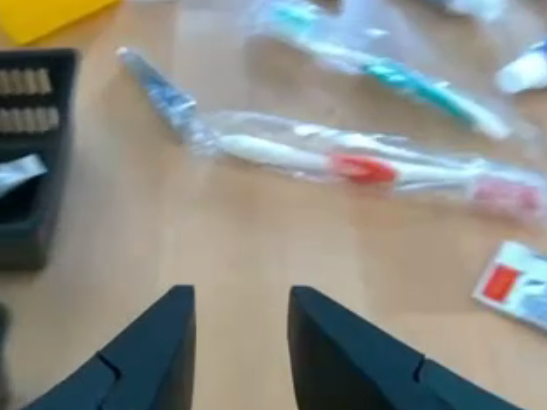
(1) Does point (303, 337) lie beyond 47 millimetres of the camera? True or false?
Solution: True.
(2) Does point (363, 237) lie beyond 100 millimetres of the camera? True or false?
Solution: True.
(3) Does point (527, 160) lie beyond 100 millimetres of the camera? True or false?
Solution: True.
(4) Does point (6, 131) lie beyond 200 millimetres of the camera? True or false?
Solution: True.
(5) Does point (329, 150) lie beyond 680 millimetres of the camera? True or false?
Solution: False.
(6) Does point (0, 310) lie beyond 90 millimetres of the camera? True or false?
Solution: True.
